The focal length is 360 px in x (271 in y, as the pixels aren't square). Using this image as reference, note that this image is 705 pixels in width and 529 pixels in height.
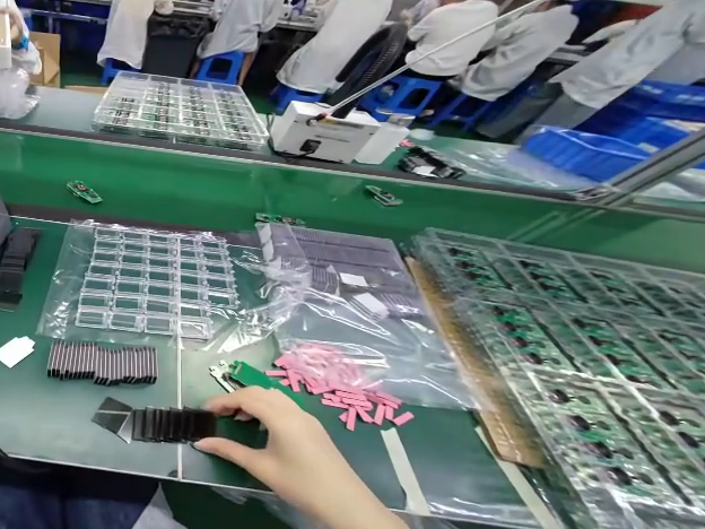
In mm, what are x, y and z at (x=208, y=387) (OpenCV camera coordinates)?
(-109, 154, 336)

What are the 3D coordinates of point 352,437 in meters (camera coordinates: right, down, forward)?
(0.001, 0.204, 0.392)

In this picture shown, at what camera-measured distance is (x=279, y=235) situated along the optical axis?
20.68 inches

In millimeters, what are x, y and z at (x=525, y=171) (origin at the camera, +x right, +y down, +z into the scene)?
(337, -288, 1231)

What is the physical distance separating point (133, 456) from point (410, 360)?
30.9 centimetres

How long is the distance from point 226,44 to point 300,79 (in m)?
0.710

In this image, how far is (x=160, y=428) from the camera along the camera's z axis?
0.281 m

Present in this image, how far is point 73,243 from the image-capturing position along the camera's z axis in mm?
363

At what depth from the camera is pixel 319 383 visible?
0.409 m

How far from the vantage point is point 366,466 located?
38.0cm

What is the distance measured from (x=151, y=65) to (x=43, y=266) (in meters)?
3.315

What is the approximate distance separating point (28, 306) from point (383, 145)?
83.2 cm

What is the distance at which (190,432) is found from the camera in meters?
0.294

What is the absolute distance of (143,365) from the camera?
0.965 ft

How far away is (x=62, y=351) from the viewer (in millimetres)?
254

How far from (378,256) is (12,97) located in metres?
0.786

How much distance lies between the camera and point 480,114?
488.3 centimetres
